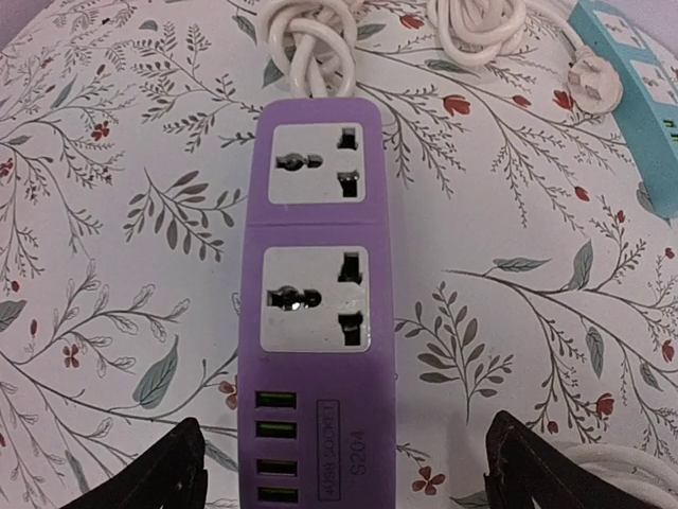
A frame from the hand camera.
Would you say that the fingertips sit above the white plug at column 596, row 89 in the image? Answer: no
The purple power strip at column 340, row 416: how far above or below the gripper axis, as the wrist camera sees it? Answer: up: 0.1 centimeters
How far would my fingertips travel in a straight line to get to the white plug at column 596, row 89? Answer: 21.2 centimeters
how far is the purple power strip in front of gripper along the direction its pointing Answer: 0.8 centimeters
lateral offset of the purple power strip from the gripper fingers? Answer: left: 0.1 centimeters
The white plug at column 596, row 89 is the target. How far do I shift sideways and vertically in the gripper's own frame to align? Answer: right: 14.4 centimeters and up: 10.6 centimeters
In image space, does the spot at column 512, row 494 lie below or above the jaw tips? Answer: below
